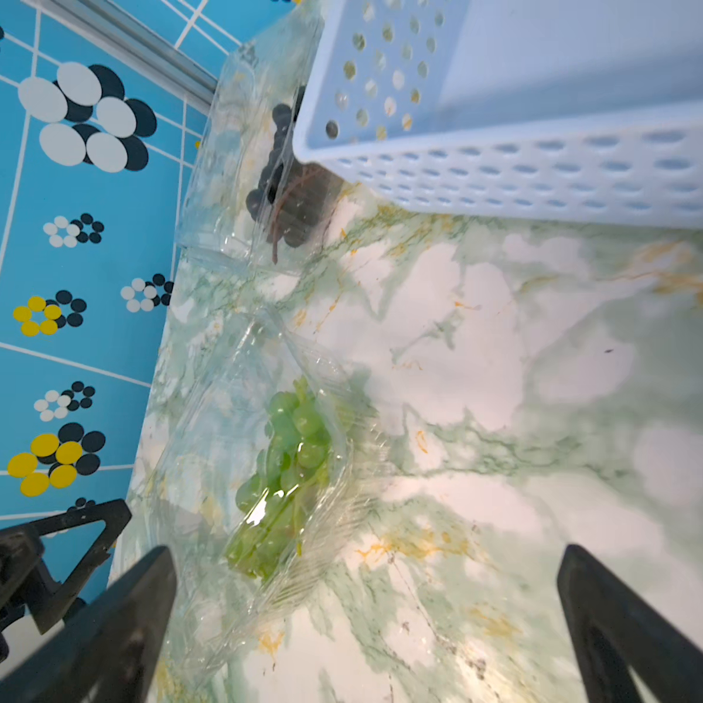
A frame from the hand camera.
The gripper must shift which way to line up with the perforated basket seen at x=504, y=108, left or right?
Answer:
right
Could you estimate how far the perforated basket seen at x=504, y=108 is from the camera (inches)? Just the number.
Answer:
8.5
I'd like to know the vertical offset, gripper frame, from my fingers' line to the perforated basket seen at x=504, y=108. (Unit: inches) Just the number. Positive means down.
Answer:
-3.9
